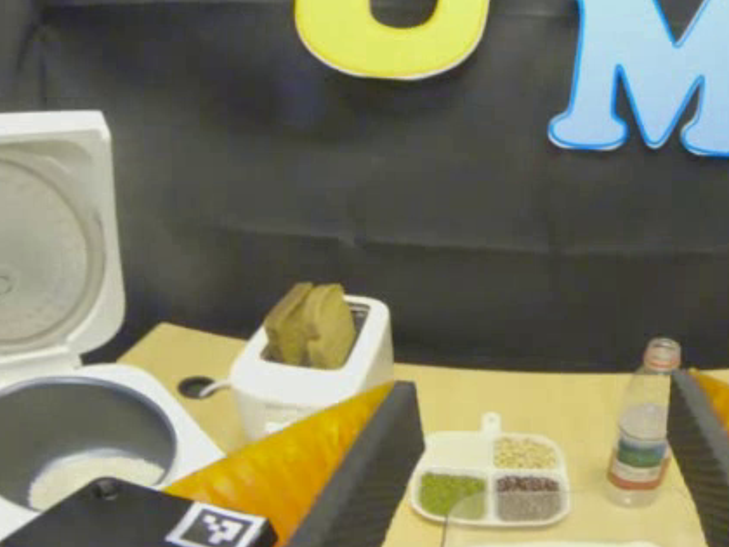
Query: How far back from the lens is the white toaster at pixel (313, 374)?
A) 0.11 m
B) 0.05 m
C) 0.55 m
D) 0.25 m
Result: C
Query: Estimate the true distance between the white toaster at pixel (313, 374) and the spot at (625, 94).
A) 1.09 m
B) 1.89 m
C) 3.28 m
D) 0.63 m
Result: D
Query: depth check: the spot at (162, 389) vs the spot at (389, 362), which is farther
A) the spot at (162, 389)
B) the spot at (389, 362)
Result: B
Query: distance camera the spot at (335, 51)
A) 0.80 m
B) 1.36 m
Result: A
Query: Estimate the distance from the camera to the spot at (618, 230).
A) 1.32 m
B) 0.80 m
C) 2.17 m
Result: B
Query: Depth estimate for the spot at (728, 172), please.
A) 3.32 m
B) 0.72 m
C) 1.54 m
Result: B
